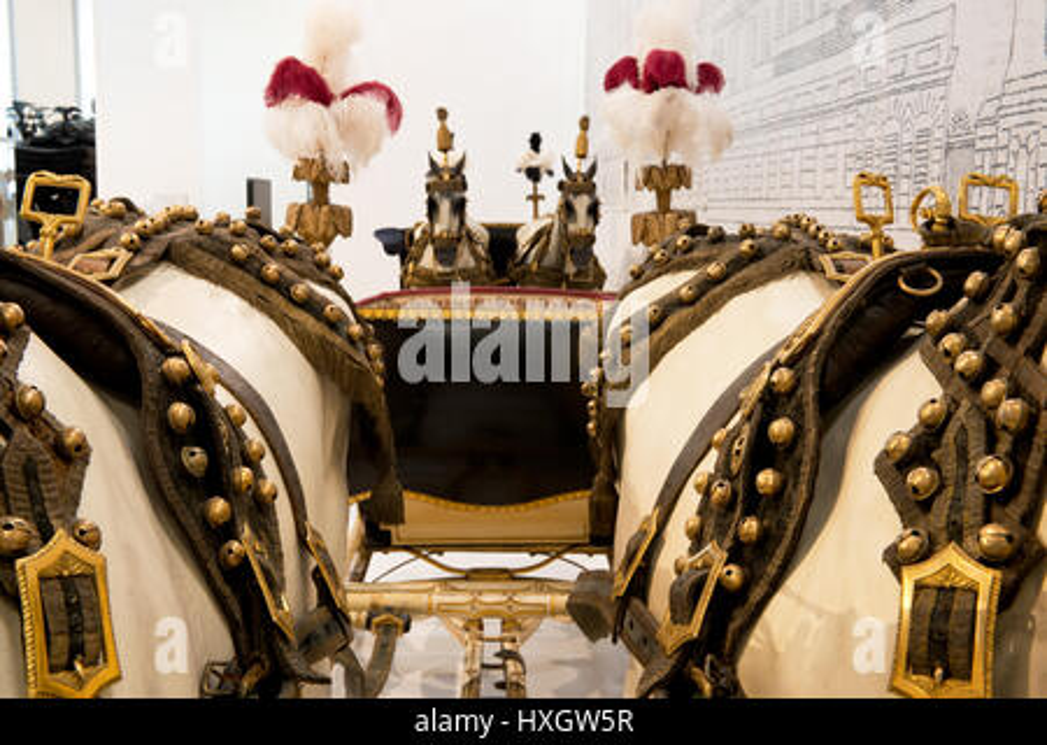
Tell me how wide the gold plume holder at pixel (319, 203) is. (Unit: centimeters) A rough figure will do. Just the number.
11
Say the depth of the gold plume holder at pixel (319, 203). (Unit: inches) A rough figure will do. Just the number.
115
